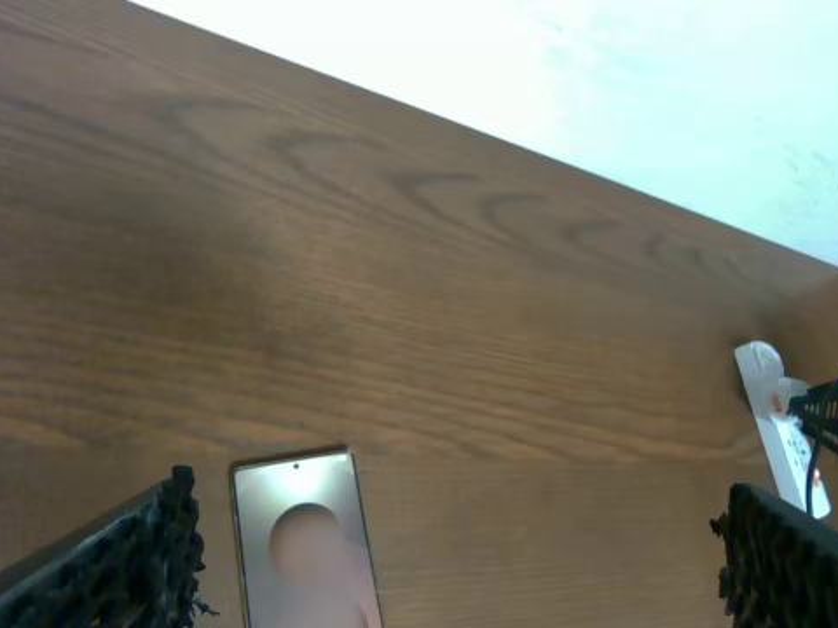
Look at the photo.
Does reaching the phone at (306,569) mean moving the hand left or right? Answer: Easy: left.
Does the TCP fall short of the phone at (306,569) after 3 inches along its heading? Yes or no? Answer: Yes.
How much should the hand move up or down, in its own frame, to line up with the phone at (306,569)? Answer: Move 8.5 inches down.
